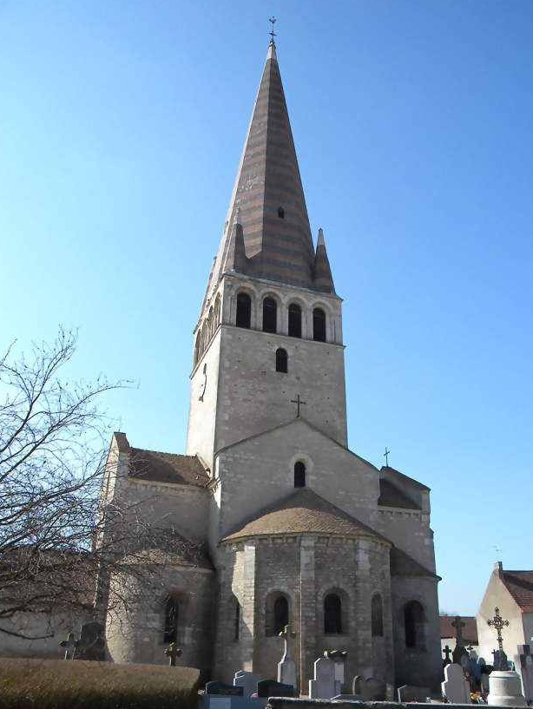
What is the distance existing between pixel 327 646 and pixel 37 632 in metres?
8.49

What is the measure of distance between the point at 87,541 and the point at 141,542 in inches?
32.8

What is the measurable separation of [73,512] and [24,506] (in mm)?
568

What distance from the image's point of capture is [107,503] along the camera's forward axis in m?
7.90

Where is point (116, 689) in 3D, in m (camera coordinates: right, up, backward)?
(-1.67, -3.73, -6.71)

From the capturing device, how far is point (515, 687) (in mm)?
10184

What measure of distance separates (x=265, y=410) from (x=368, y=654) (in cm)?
950

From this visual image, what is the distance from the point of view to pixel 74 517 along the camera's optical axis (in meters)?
7.25

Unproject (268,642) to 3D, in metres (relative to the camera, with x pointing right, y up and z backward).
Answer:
(0.06, -7.58, -15.83)

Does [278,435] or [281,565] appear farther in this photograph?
[278,435]

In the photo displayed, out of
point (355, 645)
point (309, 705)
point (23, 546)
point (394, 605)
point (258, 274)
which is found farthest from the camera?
point (258, 274)

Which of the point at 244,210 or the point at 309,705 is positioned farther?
the point at 244,210

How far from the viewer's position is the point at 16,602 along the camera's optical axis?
7.24 meters

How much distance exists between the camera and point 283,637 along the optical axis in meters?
14.9

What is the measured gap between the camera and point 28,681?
6323 mm

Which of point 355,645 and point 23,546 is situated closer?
point 23,546

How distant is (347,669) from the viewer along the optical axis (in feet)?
50.6

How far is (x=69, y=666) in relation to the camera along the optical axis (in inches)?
312

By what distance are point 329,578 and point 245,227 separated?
624 inches

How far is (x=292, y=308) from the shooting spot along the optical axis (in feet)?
83.1

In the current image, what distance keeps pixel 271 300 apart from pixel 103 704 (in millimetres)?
19585

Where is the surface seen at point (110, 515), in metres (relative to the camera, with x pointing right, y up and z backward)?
(-2.04, -2.10, -7.89)

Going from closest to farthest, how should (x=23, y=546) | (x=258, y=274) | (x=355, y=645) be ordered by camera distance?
(x=23, y=546)
(x=355, y=645)
(x=258, y=274)
